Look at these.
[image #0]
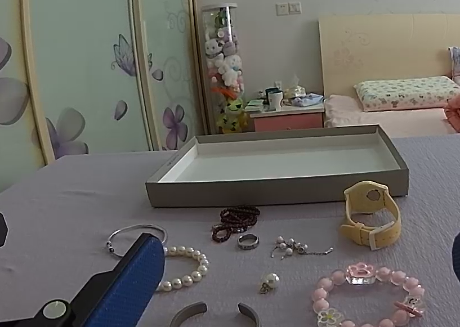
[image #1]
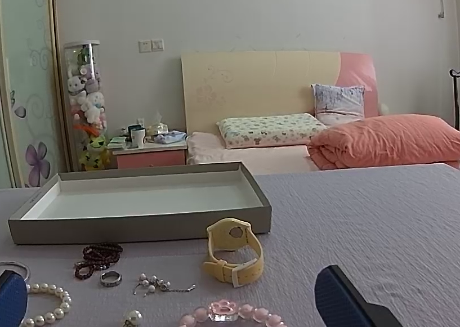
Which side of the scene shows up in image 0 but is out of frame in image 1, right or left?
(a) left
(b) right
(a) left
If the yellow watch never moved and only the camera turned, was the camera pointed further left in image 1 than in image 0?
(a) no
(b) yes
(a) no
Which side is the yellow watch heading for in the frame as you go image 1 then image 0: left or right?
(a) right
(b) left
(a) right
